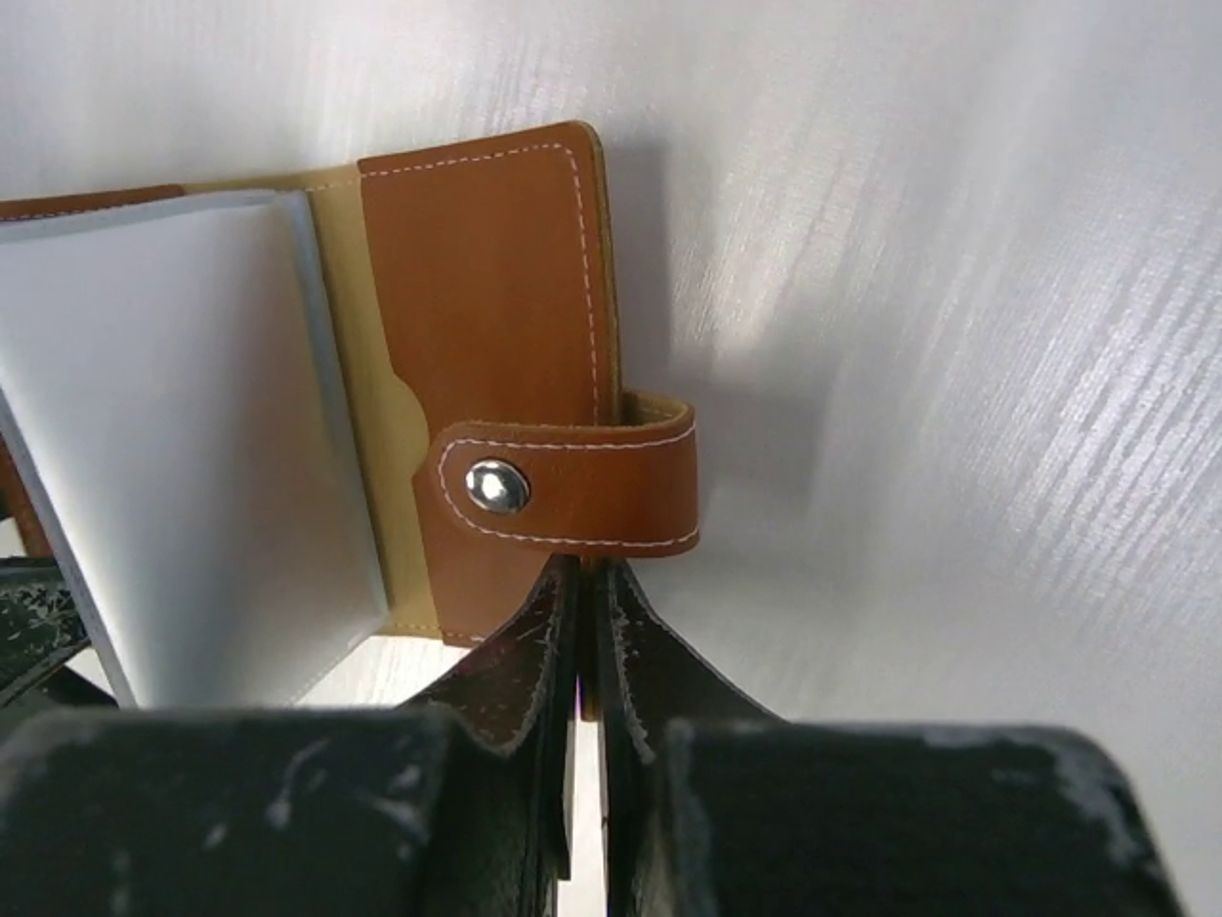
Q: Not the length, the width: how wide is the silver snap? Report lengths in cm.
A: 1.0 cm
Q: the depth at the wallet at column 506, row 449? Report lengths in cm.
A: 11.8 cm
